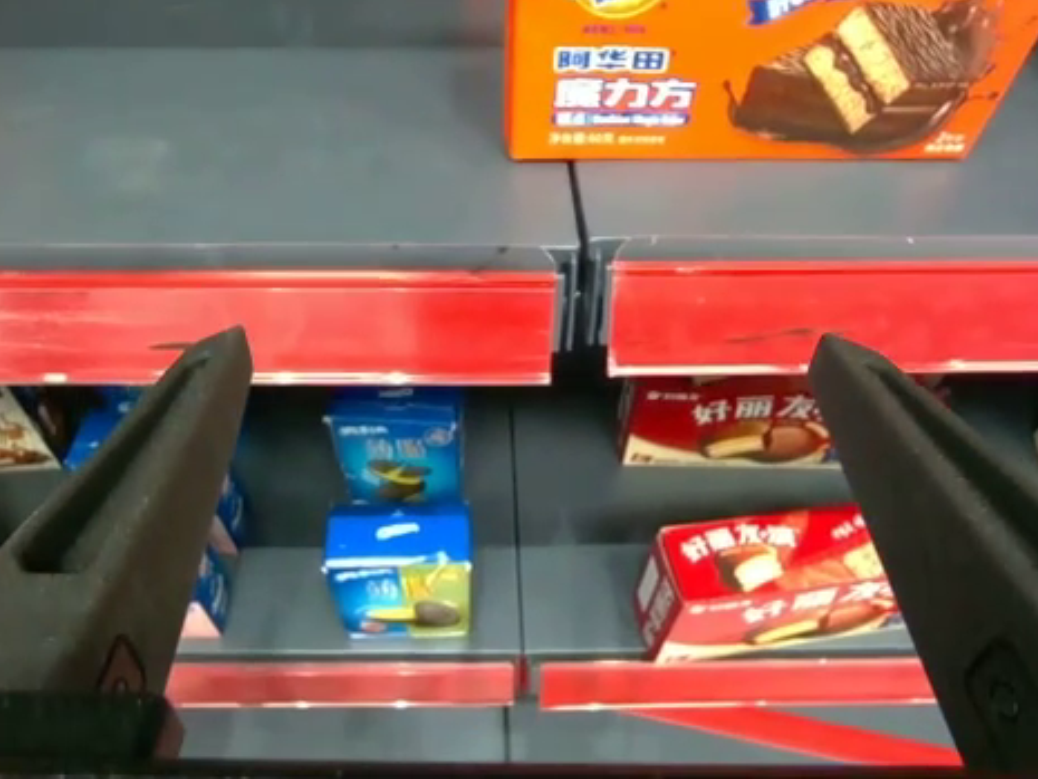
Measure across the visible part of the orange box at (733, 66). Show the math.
Actual span ~ 17.4 cm
Edges: (507, 66), (1021, 66)
Span in the image = 1021 - 507 = 514 px
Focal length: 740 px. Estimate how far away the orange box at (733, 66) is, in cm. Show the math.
Distance from the camera = focal length * actual span / span in the image = 740 * 17.4 / 514 = 25.1 cm
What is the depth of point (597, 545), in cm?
60.5
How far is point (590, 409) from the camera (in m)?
0.683
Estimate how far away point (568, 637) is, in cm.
56.0
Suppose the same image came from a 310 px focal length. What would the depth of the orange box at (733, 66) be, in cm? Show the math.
Distance from the camera = focal length * actual span / span in the image = 310 * 17.4 / 514 = 10.5 cm
